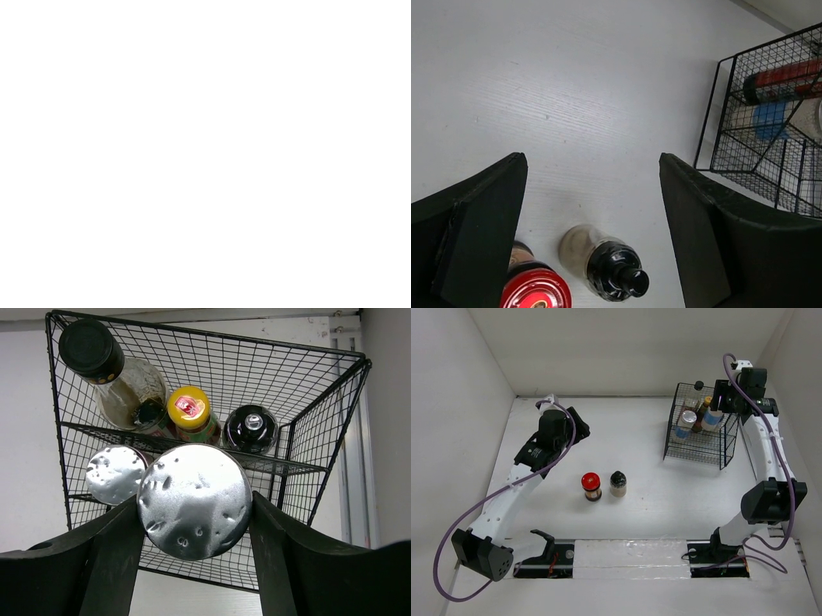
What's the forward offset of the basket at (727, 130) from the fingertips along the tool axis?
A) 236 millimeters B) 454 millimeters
A)
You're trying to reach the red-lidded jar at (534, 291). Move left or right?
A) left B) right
A)
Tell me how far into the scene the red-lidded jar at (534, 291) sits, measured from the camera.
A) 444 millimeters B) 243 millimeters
B)
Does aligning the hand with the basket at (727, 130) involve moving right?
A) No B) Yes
B)
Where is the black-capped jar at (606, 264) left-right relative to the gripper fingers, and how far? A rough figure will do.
Right: 8 millimeters
